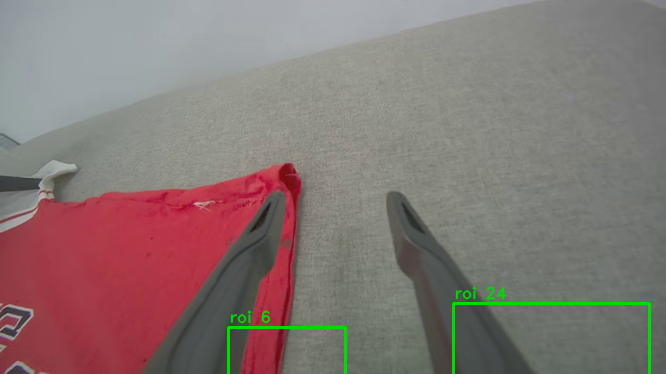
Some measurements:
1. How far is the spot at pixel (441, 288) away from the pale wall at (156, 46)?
636 mm
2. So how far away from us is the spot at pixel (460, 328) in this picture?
56 mm
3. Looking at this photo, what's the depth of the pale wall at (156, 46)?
485 mm
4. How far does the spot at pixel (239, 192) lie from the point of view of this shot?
188 mm
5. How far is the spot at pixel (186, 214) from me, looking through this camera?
195 mm
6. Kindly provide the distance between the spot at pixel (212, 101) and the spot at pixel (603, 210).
358 mm
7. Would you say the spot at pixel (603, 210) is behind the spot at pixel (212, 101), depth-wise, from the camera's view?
no
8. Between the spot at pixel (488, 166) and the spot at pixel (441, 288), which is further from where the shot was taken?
the spot at pixel (488, 166)
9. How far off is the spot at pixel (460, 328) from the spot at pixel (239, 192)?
166 mm
